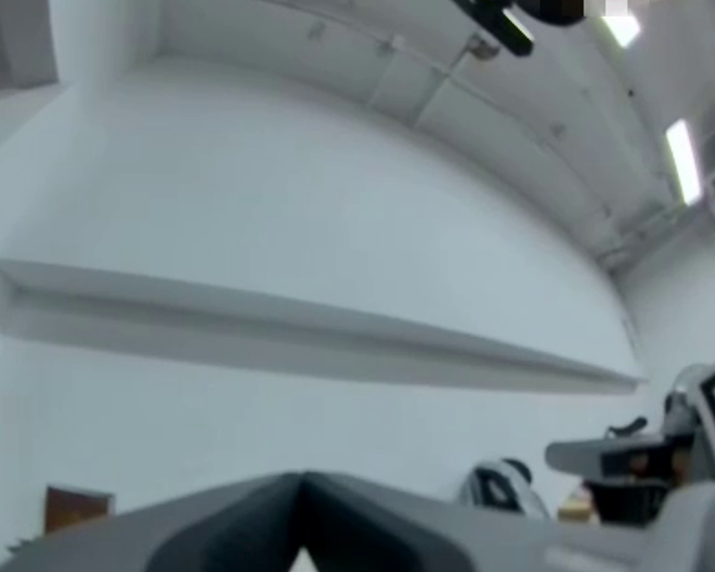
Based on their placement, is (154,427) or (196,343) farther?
(196,343)

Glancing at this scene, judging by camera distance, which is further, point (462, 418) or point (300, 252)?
point (462, 418)

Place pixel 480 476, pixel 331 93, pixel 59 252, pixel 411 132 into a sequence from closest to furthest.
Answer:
pixel 59 252 < pixel 480 476 < pixel 331 93 < pixel 411 132

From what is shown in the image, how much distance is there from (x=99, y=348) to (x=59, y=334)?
132mm

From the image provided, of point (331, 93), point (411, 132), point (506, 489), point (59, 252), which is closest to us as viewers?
point (59, 252)

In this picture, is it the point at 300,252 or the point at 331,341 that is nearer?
the point at 300,252

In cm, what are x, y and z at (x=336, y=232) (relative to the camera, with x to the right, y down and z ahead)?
(-6.4, -17.2, 88.6)

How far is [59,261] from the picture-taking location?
0.416 metres

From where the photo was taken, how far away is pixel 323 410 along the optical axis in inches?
27.83

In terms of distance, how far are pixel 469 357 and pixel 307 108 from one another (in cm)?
144.6

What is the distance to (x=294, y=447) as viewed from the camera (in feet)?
2.011

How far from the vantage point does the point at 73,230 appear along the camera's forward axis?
1.543ft

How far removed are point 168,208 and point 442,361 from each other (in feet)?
3.444

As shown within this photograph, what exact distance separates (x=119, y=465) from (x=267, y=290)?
0.557 meters

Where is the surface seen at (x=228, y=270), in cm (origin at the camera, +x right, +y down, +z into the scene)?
(-30.8, -4.5, 62.4)

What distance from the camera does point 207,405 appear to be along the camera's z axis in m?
0.563

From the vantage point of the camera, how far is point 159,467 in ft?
1.410

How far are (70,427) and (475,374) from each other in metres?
1.364

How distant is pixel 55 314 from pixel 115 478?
47.6 centimetres

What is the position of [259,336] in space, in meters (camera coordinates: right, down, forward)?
(-0.274, 0.139, 0.734)

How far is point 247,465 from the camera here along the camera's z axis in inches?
20.95

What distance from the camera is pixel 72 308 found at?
0.496 metres

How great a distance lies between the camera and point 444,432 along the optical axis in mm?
868
